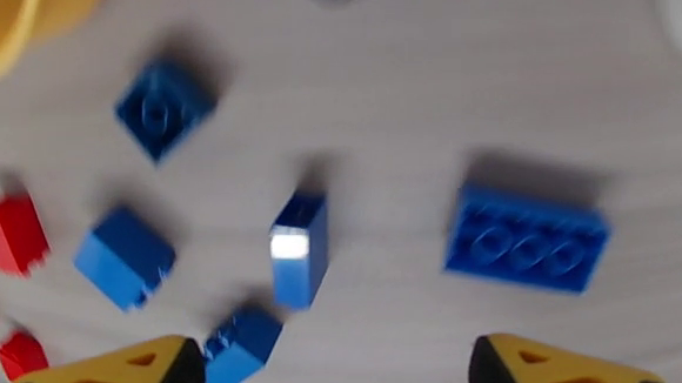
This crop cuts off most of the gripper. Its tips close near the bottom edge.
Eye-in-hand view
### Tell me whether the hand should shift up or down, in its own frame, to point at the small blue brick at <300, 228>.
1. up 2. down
2. down

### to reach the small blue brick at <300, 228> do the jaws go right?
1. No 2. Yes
1. No

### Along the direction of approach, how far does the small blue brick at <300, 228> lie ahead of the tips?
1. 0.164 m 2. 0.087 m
2. 0.087 m

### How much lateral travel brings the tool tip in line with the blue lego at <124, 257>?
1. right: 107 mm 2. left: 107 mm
2. left: 107 mm

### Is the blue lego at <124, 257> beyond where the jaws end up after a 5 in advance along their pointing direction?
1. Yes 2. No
2. No

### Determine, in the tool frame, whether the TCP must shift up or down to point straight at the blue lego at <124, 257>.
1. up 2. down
2. down

